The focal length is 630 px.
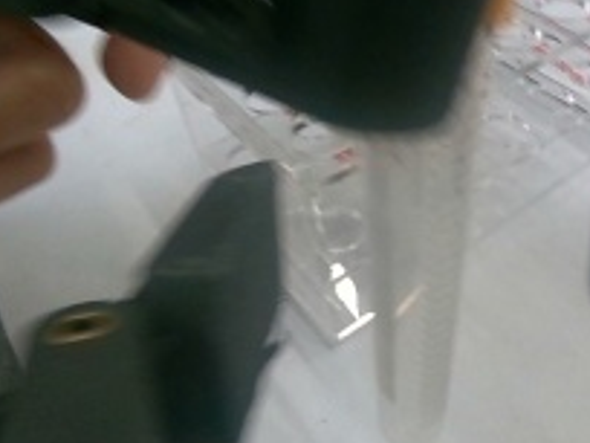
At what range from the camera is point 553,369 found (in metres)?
0.183

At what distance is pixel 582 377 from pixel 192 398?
142mm

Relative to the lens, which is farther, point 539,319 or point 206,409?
point 539,319

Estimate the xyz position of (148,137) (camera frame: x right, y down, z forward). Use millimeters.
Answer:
(-64, -38, 295)

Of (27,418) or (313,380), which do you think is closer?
(27,418)

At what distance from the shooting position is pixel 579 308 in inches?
7.70

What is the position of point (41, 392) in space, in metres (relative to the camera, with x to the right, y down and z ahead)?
(-0.025, 0.017, 0.069)

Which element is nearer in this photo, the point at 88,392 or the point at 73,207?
the point at 88,392

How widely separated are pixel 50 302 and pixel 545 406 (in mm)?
172

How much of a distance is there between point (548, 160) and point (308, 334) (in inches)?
4.69

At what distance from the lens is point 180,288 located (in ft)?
0.259

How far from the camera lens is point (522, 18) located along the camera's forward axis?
0.196 meters

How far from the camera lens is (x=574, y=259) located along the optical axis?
0.685 ft

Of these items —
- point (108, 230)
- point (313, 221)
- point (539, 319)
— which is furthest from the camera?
point (108, 230)

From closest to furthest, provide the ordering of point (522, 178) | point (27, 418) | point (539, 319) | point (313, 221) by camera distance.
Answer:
point (27, 418) < point (313, 221) < point (539, 319) < point (522, 178)

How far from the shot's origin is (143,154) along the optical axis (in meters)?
0.287

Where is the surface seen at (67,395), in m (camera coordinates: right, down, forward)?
(-0.022, 0.017, 0.068)

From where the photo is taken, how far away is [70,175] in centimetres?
28.6

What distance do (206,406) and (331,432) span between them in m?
0.112

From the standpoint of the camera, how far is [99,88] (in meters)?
0.329

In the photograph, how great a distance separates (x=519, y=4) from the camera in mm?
201

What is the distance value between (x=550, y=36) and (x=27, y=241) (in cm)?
20.8

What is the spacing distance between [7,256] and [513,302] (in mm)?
190
